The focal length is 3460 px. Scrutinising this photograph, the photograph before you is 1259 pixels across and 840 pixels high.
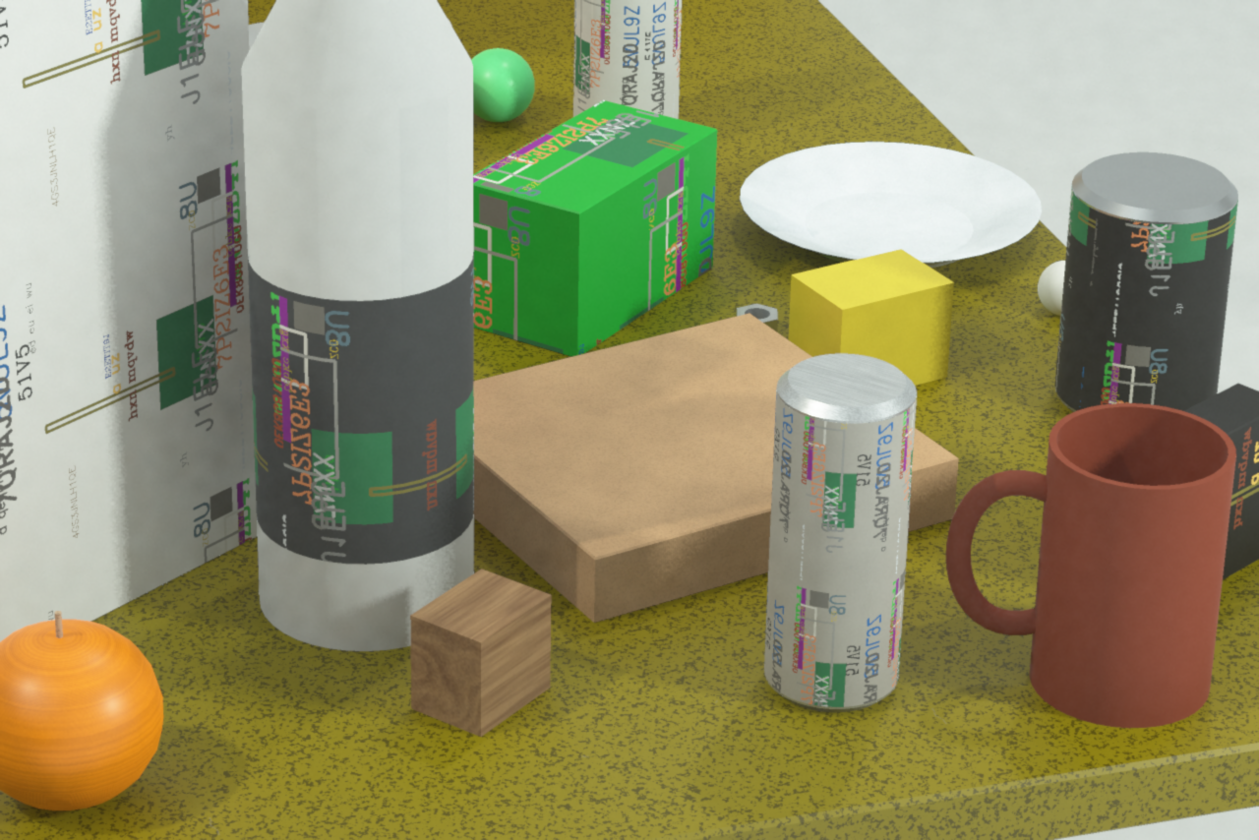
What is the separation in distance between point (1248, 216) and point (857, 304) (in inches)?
96.76

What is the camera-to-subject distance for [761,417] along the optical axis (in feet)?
4.941

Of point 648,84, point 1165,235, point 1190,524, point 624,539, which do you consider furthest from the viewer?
point 648,84

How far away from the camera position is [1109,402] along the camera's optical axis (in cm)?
156.0

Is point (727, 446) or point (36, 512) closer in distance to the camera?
point (36, 512)

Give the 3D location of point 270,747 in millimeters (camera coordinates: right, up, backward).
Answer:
(-137, -125, -1320)

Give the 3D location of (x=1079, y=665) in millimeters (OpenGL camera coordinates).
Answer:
(174, -95, -1339)

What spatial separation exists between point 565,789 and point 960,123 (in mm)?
2954

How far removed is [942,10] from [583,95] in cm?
275.6

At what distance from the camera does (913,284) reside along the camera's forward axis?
158.9 centimetres

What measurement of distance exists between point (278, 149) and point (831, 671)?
0.957 feet

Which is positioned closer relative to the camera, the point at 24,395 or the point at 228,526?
the point at 24,395

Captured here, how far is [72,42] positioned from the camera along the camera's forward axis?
4.238ft

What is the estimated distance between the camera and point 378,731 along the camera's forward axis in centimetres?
133.1

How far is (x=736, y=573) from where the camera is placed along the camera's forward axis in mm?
1436

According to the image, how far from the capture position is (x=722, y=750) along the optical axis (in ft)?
4.342

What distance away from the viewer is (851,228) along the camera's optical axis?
1754mm
